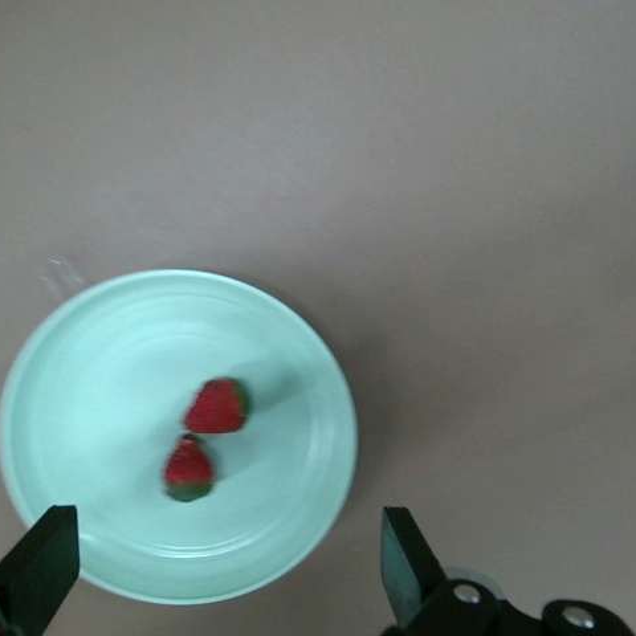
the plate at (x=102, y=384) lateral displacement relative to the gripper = Left 3 inches
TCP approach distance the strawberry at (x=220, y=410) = 5 inches
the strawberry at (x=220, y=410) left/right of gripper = Left
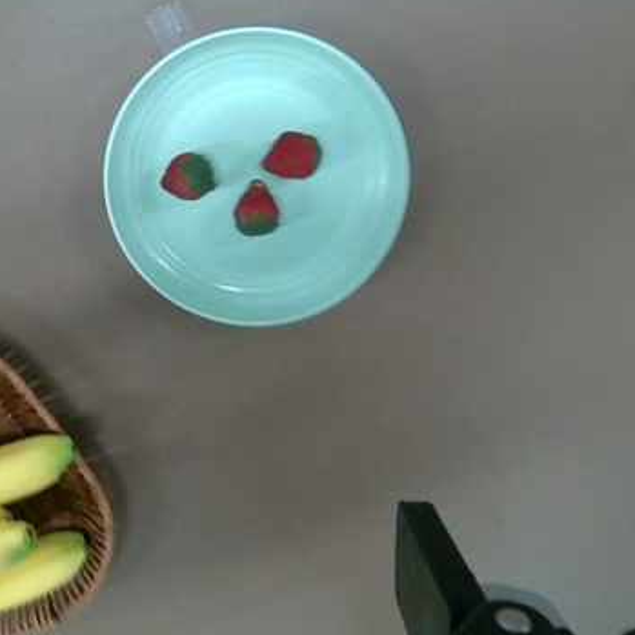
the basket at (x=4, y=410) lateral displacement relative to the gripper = Left 6 inches
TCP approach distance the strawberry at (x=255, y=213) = 12 inches
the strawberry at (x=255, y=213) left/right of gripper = Right
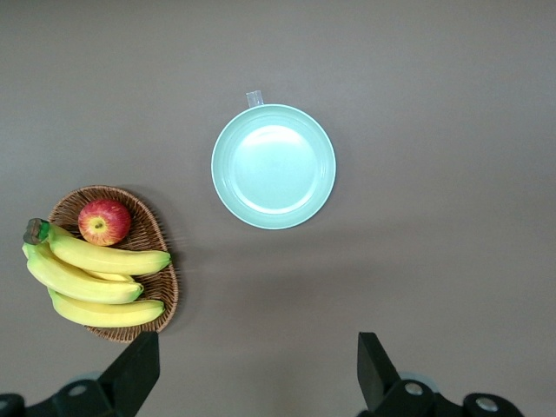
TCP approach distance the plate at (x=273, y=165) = 16 inches
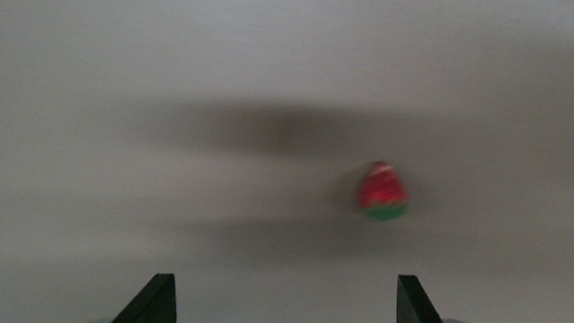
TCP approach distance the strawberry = 3 inches
